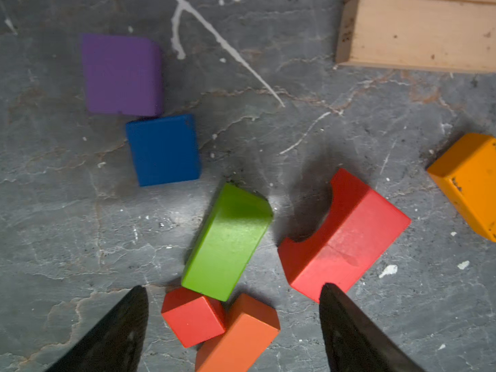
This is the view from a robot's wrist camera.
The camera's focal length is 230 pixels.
Check whether the width of the green block at (240,217) is under 5 centimeters. Yes or no? Answer: Yes.
Check whether the width of the blue cube at (161,138) is under 5 centimeters. Yes or no? Answer: Yes.
Give the true size of the green block at (240,217) along its longest axis. Answer: 6.2 centimeters.
Not the pixel distance, the real one: how far is the green block at (240,217) from the blue cube at (161,138)? Answer: 5.4 centimeters.
What's the distance from my viewpoint to the purple cube at (123,60)? Answer: 9.5 centimeters.
